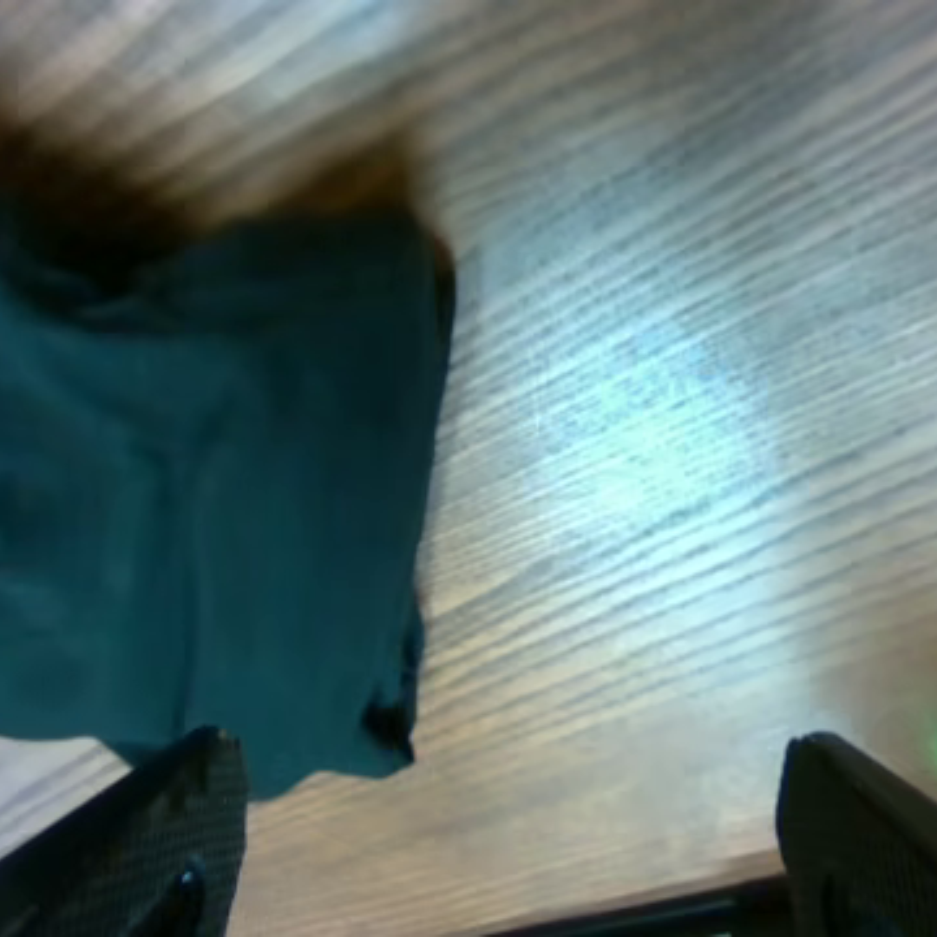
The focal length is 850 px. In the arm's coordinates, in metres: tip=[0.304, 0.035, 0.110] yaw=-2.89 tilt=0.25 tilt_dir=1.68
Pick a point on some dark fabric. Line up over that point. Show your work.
Dark fabric: at (58, 498)
Spot straight below the gripper: (533, 285)
Offset right in the image ≈ -0.093 m
Offset up in the image ≈ -0.024 m
Image right, in the arm's axes = (cos(yaw), sin(yaw)) = (cos(-2.89), sin(-2.89)) = (-0.969, -0.249)
Image up, in the arm's axes = (-sin(yaw), cos(yaw)) = (0.249, -0.969)
Move = offset right × image right + offset up × image up = -0.093 × (-0.969, -0.249) + (-0.024) × (0.249, -0.969) = (0.084, 0.046) m
New position = tip + move = (0.304, 0.035) + (0.084, 0.046) = (0.388, 0.081) m
Distance to move = √(0.084² + 0.046²) = 0.096 m
Lined up already (within 0.02 m)? 0.096 ≥ 0.02, so no
